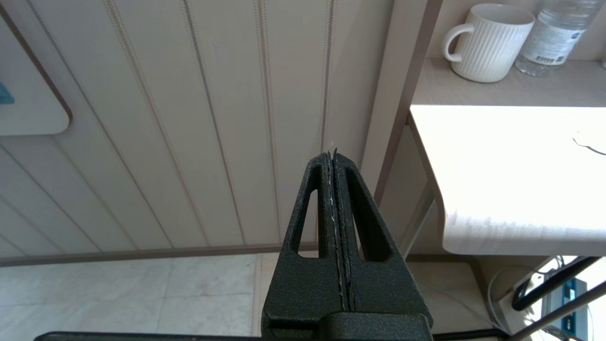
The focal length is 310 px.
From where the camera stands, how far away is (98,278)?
1046mm

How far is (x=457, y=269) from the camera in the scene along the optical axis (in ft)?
3.549

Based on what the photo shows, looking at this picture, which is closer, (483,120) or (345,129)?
(483,120)

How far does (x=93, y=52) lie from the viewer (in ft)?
1.854

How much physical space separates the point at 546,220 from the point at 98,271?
49.41 inches

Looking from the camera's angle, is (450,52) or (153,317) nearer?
(450,52)

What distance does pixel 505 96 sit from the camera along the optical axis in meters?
0.500

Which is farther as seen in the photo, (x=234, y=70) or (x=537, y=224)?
(x=234, y=70)

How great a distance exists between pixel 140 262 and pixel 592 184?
47.30 inches

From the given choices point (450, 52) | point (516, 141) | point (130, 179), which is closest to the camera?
point (516, 141)

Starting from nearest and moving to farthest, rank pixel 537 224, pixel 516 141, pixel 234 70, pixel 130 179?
pixel 537 224
pixel 516 141
pixel 234 70
pixel 130 179

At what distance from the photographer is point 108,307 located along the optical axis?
3.219ft

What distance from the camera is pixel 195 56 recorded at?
1.902 feet

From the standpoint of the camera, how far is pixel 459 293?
3.368 ft

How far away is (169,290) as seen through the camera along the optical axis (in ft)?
3.312

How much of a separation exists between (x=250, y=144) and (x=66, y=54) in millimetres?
391

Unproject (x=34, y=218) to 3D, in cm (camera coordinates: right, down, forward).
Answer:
(-81.4, 12.5, 91.6)

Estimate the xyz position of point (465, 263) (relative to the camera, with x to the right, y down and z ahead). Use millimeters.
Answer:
(567, 308, 1097)

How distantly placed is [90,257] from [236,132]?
2.596 ft

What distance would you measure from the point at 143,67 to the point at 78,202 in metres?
0.517

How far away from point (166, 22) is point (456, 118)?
0.506m

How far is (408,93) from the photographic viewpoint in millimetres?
447

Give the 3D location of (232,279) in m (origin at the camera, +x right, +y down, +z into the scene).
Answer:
(-0.244, 0.343, 1.026)
